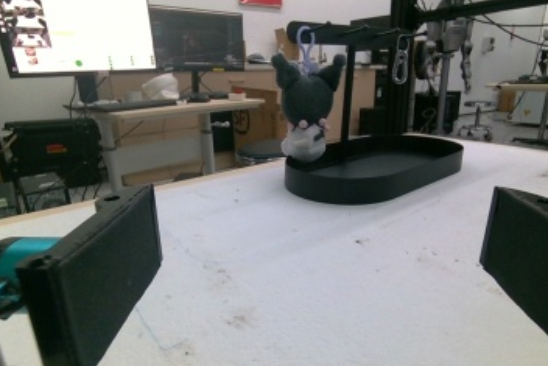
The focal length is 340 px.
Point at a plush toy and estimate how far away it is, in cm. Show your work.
Location: (307, 89)
Opposite edges: (305, 161), (307, 75)
Size in pixels = √((307 - 305)² + (161 - 75)²) = 86 px
True size ≈ 10.6 cm
Distance = focal length · true size / size in pixels = 340 · 10.6 / 86 = 41.9 cm
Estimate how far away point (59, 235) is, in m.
0.306
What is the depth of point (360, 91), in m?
3.360
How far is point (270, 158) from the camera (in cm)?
136.7
